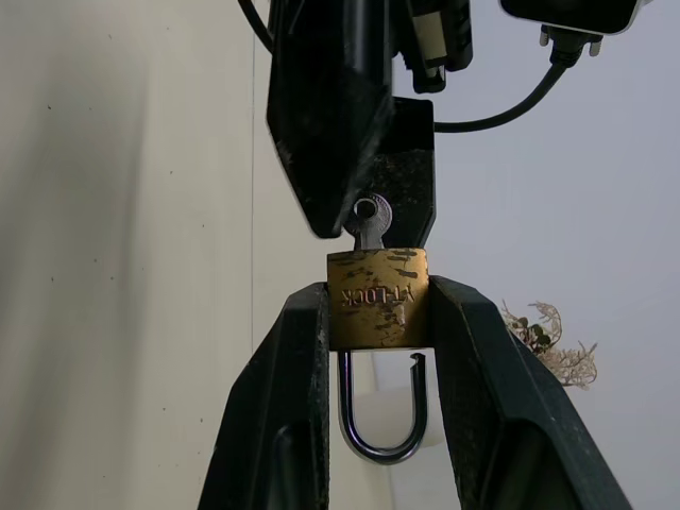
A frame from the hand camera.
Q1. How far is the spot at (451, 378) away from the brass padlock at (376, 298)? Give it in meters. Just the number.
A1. 0.024

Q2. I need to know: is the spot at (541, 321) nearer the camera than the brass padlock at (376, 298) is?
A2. No

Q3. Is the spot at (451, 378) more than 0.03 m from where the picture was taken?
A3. Yes

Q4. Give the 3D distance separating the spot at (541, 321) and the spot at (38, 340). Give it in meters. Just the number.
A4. 0.674

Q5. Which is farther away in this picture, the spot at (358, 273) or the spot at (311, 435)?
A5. spot at (358, 273)

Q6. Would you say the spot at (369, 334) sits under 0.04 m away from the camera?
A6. No

